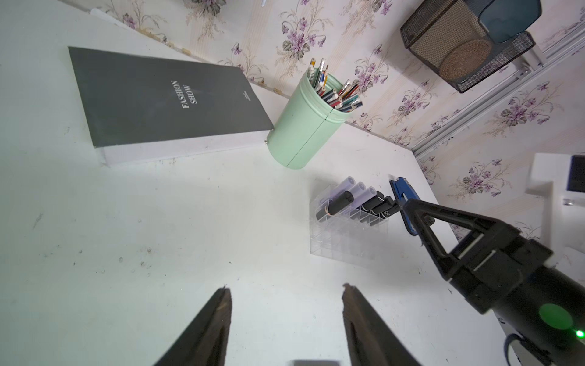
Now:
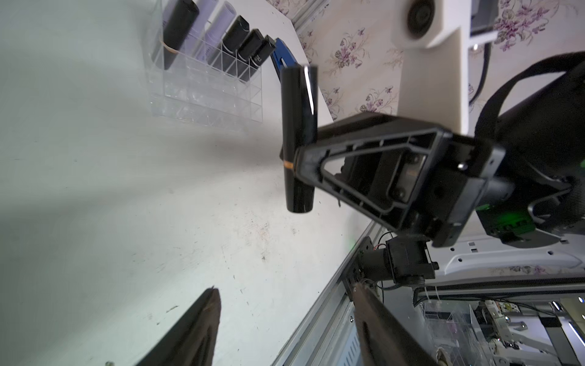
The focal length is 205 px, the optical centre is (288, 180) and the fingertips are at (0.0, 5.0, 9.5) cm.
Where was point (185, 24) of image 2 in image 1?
[344, 206]
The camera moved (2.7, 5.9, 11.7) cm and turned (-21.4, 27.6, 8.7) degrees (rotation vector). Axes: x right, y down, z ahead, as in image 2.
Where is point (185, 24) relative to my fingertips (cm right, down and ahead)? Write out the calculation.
In image 1: (344, 206)
Lens distortion: small, but non-square pixels can throw off triangulation
Depth by eye ≈ 20.8 cm
Right of the camera ≈ -10.5 cm
Down from the camera ≈ -14.8 cm
Offset = (right, down, depth) − fingertips = (-10.5, -14.8, 20.8) − (0.0, 5.0, 9.5) = (-10.5, -19.8, 11.3) cm
Between the fingers? no
